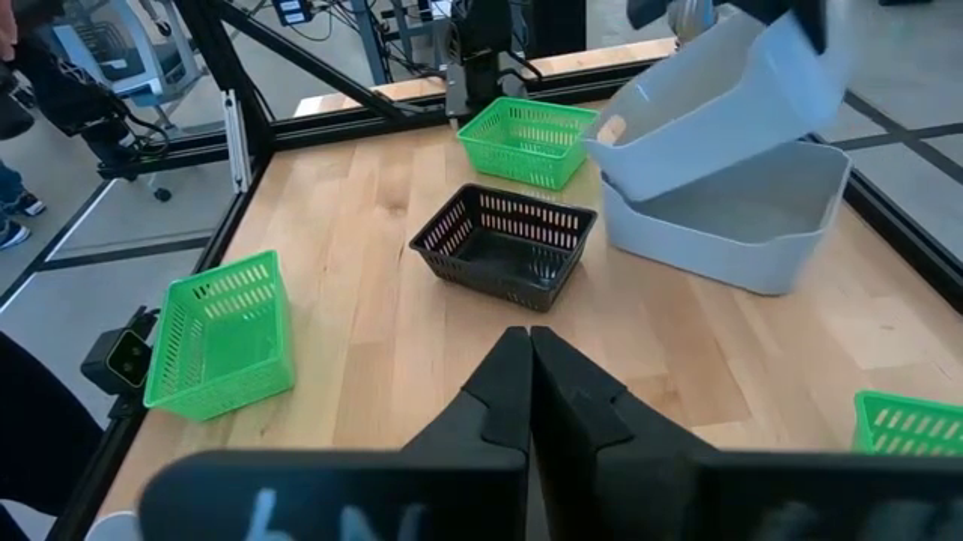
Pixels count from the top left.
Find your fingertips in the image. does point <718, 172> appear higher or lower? In the image, point <718, 172> appears higher than the fingertips.
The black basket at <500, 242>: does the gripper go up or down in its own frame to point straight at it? In the gripper's frame, the vertical direction toward the black basket at <500, 242> is down.
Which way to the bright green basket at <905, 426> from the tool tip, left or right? right
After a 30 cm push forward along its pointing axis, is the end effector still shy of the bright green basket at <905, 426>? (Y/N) N.
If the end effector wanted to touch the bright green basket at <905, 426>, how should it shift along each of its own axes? It's 9.9 in right, 5.5 in down and 5.9 in forward.
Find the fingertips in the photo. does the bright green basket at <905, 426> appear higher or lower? The bright green basket at <905, 426> is lower in the photo.
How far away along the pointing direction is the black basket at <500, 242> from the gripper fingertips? About 16.6 in along the axis.
